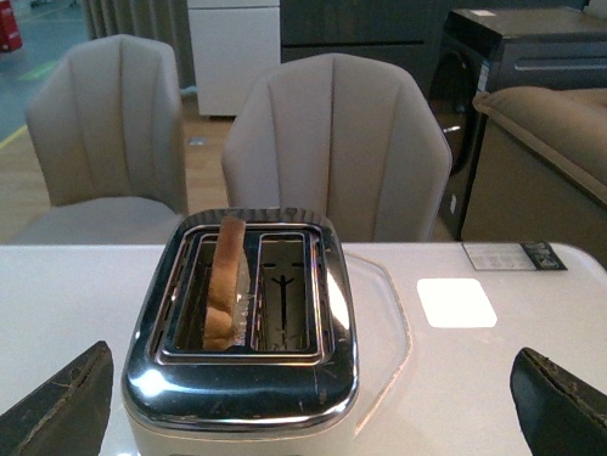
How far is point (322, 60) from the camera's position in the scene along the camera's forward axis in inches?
43.09

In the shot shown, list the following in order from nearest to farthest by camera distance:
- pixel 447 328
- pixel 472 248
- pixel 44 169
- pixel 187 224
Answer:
pixel 187 224, pixel 447 328, pixel 472 248, pixel 44 169

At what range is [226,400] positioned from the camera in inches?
10.81

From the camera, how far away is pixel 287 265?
1.486ft

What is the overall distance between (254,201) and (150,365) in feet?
2.643

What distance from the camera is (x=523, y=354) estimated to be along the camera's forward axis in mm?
100

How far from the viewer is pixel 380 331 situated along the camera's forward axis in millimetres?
608

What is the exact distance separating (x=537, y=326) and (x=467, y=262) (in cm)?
14.7

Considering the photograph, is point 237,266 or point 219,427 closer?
point 219,427

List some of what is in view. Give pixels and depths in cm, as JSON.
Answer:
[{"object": "toaster", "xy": [241, 406], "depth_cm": 27.2}]

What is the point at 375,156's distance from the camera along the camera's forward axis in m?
1.140

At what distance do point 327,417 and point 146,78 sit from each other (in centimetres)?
124.6

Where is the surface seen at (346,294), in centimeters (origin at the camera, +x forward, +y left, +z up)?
(37.1, -3.2, -5.1)

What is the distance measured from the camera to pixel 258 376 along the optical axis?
0.944 feet

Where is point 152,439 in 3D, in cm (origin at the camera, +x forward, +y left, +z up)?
(27.3, 8.9, -12.5)

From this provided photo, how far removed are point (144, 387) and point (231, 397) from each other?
0.177 ft

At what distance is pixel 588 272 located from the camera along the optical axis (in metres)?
0.734

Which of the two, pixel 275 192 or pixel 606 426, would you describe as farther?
pixel 275 192
